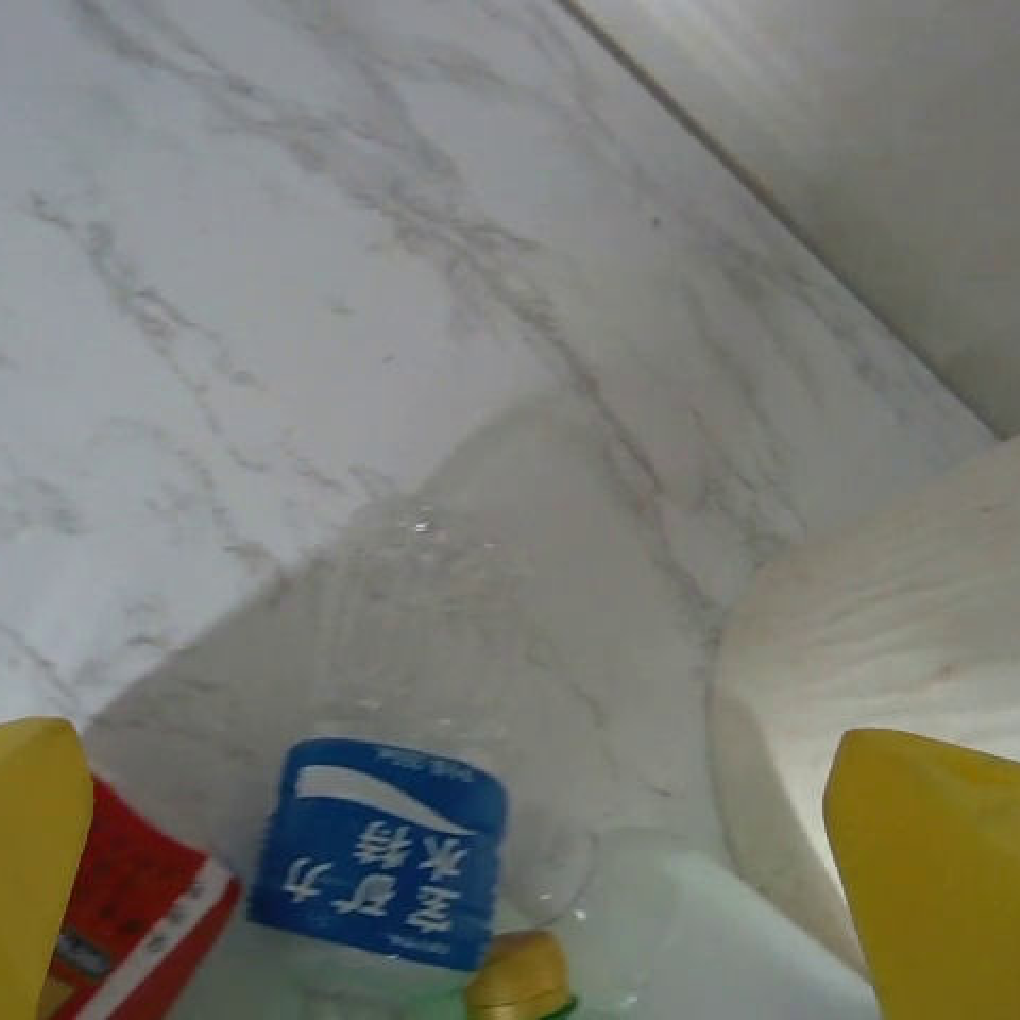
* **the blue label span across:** 5.7 cm
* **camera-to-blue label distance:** 19.4 cm
